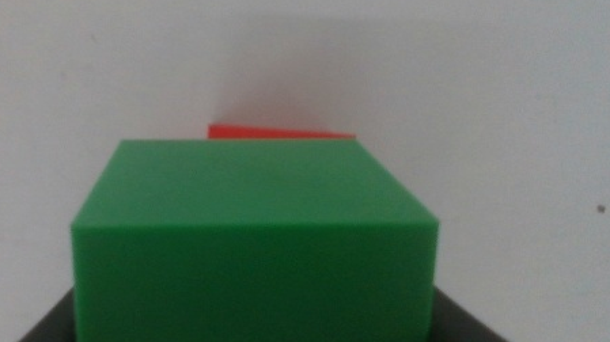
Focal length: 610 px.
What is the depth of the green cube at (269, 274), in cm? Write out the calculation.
Real size ≈ 5.5 cm
Edge pixels: (75, 274), (432, 274)
Size in the image = 432 - 75 = 357 px
Distance from the camera = focal length × real size / size in the image = 610 × 5.5 / 357 = 9.4 cm
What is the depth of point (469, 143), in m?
0.245
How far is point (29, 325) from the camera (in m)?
0.251
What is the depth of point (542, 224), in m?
0.247
